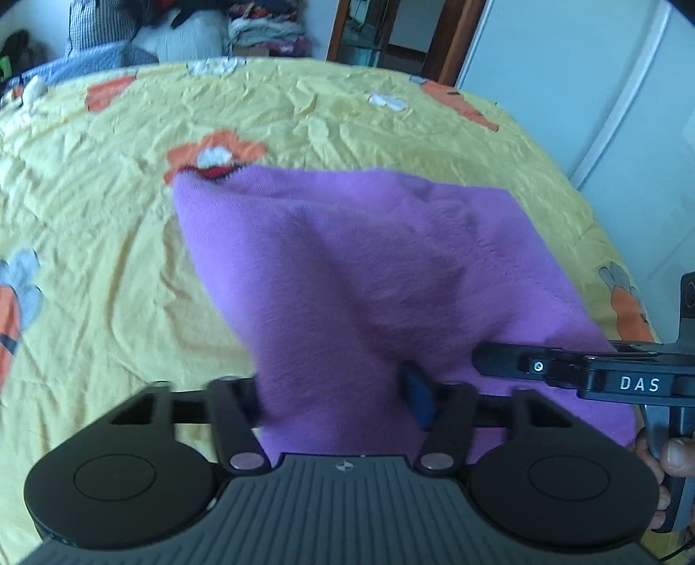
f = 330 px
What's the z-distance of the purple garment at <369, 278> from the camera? 15.0 cm
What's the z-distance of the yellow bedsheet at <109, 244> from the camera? 18.8 cm
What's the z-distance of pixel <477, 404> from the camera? 8.4 cm
